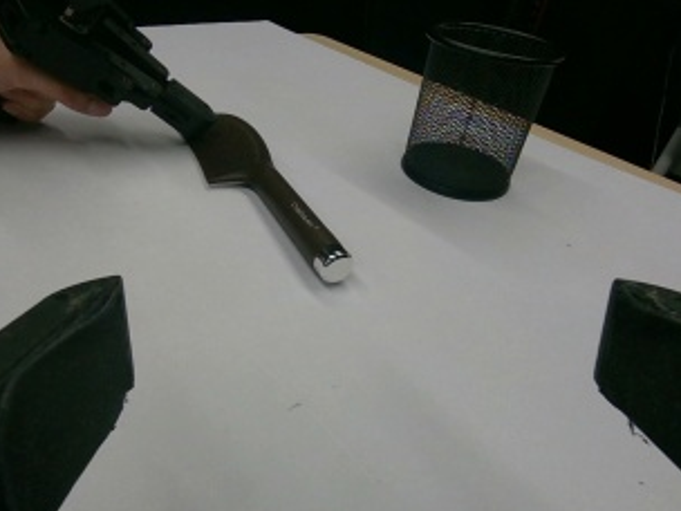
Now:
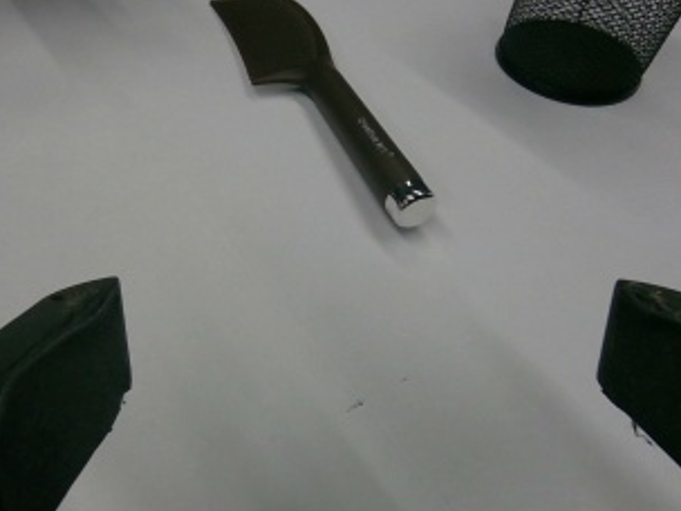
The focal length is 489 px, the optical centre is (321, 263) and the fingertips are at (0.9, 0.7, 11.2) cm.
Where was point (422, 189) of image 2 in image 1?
[341, 250]
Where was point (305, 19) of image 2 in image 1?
[253, 135]
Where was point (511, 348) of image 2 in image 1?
[418, 366]
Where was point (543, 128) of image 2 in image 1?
[440, 216]
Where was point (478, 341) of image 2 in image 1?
[391, 361]
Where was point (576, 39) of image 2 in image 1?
[460, 155]
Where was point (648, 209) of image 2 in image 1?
[520, 270]
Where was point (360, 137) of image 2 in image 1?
[293, 216]
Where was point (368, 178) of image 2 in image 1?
[299, 245]
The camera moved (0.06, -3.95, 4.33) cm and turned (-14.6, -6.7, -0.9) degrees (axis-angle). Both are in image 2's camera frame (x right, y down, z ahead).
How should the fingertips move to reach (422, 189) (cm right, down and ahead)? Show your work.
Match in image 1: (341, 250)
Lens distortion: small
Corrected for the turn = (341, 250) rotated by (14.6, 6.7, 0.9) degrees = (402, 121)
Shift in y = 121 - 189 = -68 px
Pixels from centre = 121 - 263 = -142 px
Depth = (focal length × move down - pixels from centre × move ahead) / shift = (489 × (-3.95) - (-142) × 4.33) / (-68) = (-1931.55 - (-614.86)) / (-68) = -1316.69 / (-68) = 19.4 cm
Right of the camera = (x - centre x) × depth / focal length = (422 - 321) × 19.4 / 489 = 4.0 cm
Down from the camera = (y - centre y) × depth / focal length = (189 - 263) × 19.4 / 489 = -2.9 cm
Offset = (right, down, depth) - fingertips = (4.0, -2.9, 19.4) - (0.9, 0.7, 11.2) = (3.1, -3.6, 8.2) cm
If I closed now, would that point be between the fingertips? no
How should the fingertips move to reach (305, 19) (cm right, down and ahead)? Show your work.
Match in image 1: (253, 135)
Lens distortion: small, but the shift is too small to rely on once the turn is undone
Estimated depth ≈ 29.1 cm
Right of the camera ≈ -1.0 cm
Down from the camera ≈ -14.7 cm
Offset = (right, down, depth) - fingertips = (-1.0, -14.7, 29.1) - (0.9, 0.7, 11.2) = (-1.9, -15.4, 17.9) cm
If I closed now, would that point be between the fingertips? no
